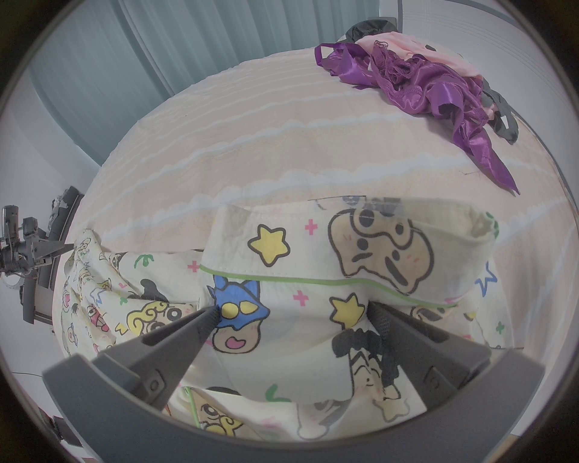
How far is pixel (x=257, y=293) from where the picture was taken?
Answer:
Estimated at 8.1cm.
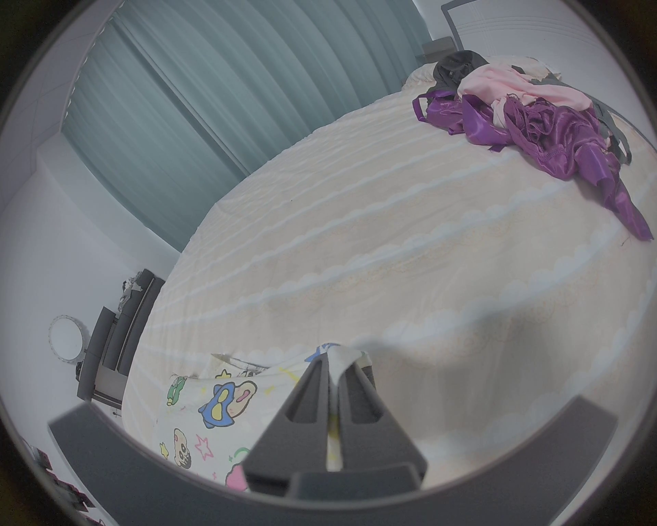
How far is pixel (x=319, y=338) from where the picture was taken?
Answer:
Estimated at 14.3cm.
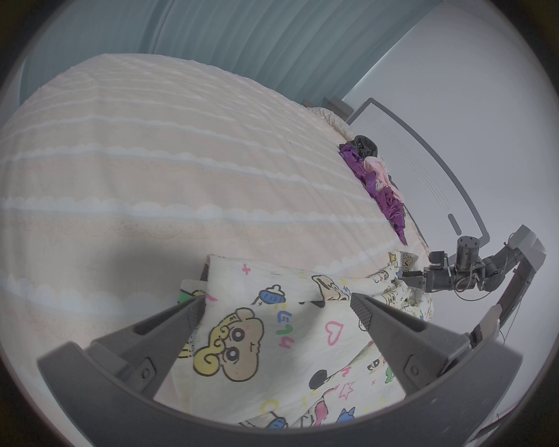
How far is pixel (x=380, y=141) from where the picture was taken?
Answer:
Estimated at 100.8cm.
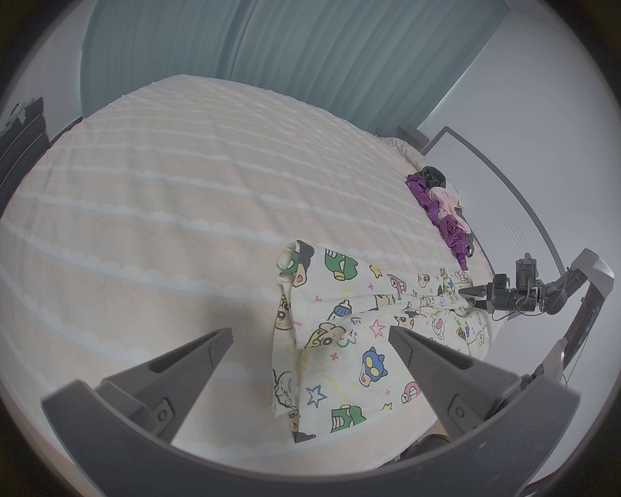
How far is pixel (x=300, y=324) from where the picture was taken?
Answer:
Estimated at 14.1cm.
